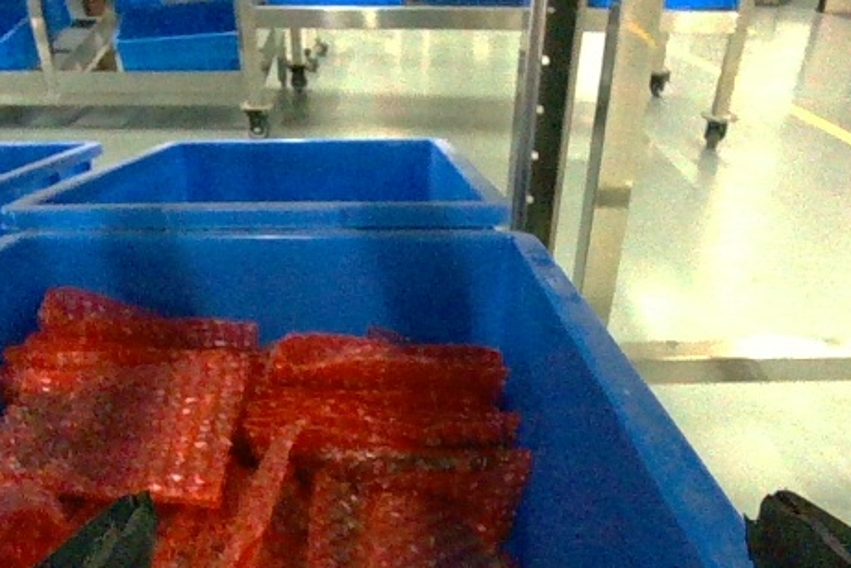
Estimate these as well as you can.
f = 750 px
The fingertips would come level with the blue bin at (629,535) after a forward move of 9.8 centimetres.
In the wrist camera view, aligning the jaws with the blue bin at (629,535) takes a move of 6.8 centimetres right and 10.0 centimetres down.
